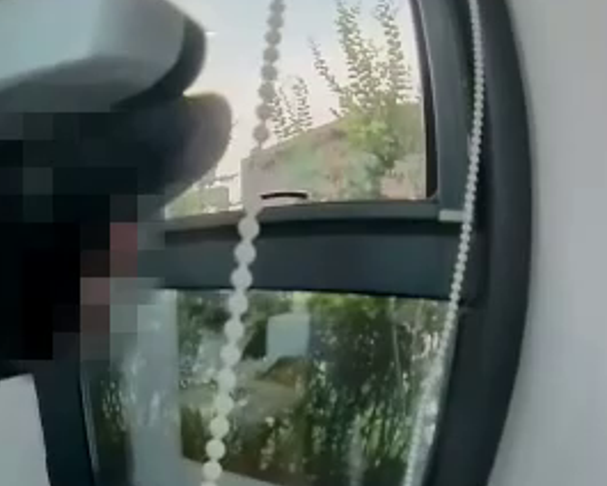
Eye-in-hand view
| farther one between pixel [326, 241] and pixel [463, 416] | pixel [326, 241] |
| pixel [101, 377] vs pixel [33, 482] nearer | pixel [33, 482] |
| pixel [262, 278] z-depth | 17.1 inches |
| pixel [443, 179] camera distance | 14.6 inches |
